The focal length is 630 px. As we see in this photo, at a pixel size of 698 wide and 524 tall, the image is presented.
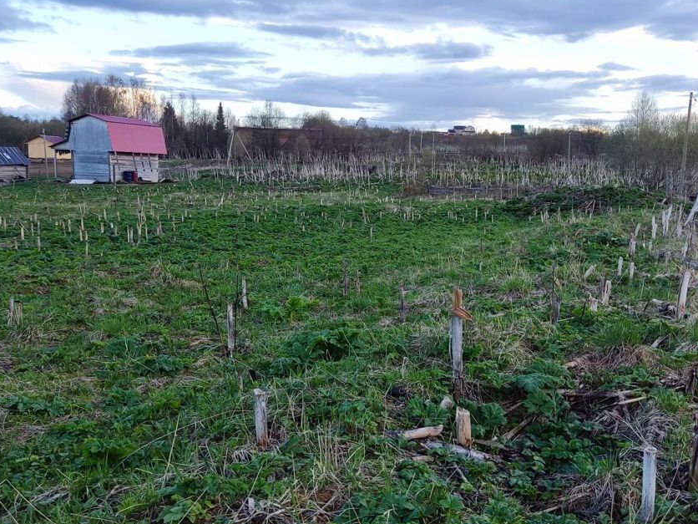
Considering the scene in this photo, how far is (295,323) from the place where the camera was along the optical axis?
752cm

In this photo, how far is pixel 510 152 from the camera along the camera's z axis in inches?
1758

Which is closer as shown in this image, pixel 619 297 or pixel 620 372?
pixel 620 372

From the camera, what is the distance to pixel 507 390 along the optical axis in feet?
15.6

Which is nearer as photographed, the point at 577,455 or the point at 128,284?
the point at 577,455

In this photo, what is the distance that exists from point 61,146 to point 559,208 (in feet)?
109

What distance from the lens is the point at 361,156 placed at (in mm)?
46015

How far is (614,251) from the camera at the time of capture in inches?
412

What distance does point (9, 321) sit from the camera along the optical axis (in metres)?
7.53

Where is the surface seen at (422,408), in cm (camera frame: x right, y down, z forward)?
(52, 103, 442)

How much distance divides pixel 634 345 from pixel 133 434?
13.6ft

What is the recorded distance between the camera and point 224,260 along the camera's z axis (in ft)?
38.7

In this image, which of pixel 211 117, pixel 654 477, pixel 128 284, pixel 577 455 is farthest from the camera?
pixel 211 117

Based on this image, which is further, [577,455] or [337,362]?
[337,362]

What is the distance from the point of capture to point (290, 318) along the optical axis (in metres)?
7.70

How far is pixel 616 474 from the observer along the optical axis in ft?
11.8

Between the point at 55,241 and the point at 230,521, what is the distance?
39.1ft

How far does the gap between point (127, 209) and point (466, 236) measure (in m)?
11.7

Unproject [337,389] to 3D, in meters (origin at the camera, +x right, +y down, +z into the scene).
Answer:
(-0.08, 0.92, 4.61)

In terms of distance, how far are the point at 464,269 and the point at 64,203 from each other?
18.6 m

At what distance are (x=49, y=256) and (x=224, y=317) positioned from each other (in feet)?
19.0

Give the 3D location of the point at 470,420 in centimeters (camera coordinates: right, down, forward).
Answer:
(81, 105, 412)

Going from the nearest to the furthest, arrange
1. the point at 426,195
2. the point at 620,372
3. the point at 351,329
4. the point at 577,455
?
1. the point at 577,455
2. the point at 620,372
3. the point at 351,329
4. the point at 426,195
